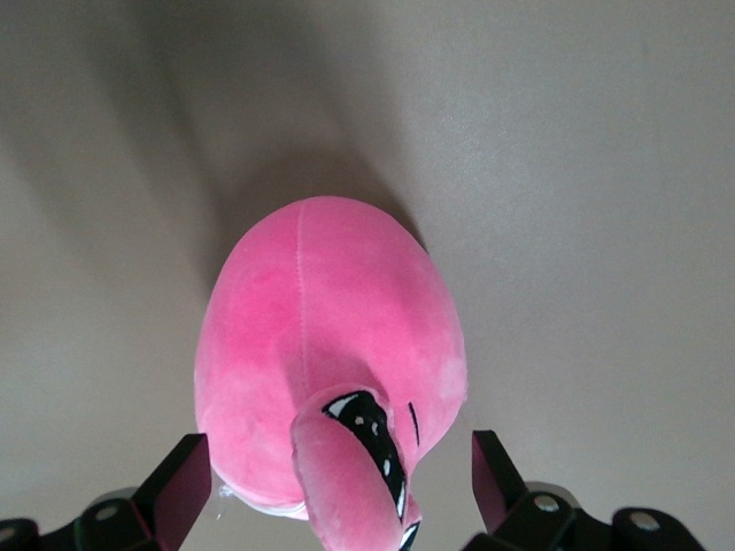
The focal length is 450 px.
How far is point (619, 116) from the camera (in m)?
0.259
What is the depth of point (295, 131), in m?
0.268
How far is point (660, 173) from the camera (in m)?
0.272
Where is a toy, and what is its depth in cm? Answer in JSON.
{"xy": [330, 373], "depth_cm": 17.9}
